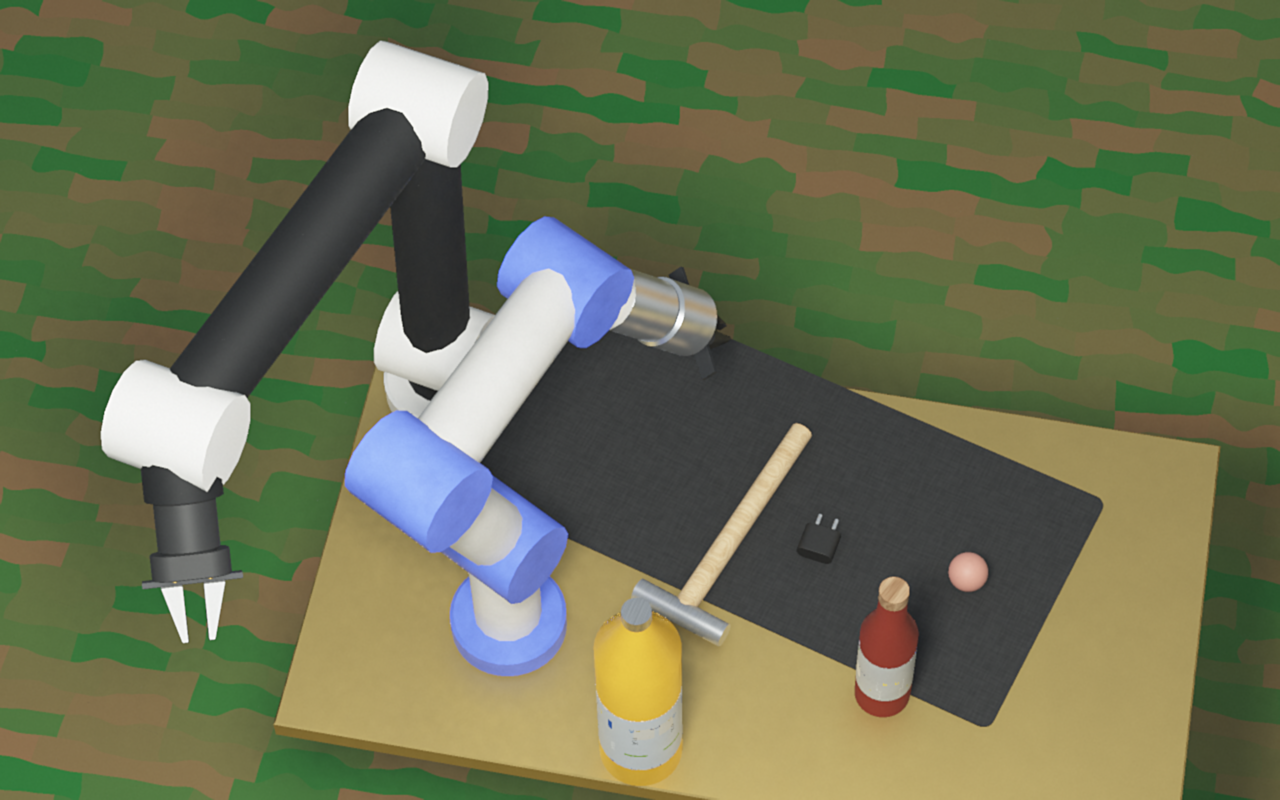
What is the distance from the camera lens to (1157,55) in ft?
15.44

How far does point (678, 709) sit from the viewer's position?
3.12m

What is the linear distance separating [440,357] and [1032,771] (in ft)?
2.56

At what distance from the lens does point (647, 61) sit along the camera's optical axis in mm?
4714

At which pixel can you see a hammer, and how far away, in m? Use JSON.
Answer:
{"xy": [724, 548], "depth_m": 3.336}

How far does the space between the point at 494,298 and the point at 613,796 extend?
819mm

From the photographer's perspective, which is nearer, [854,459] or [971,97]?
[854,459]

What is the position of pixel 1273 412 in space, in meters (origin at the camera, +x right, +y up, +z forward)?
(0.907, -0.018, 4.363)

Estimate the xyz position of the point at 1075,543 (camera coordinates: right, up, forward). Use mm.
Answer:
(480, -158, 3361)

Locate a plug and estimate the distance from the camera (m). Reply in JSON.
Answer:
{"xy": [819, 542], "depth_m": 3.342}

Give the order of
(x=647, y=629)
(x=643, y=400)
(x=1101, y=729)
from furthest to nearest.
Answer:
(x=643, y=400), (x=1101, y=729), (x=647, y=629)

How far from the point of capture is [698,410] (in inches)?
136.17

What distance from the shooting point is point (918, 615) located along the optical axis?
10.881 feet

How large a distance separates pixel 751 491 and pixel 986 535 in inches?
10.40

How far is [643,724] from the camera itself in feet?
10.14

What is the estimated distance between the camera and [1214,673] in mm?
4145

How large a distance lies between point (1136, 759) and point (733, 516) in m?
0.51

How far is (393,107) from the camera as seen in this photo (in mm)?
3018

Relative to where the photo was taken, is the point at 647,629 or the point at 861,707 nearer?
the point at 647,629
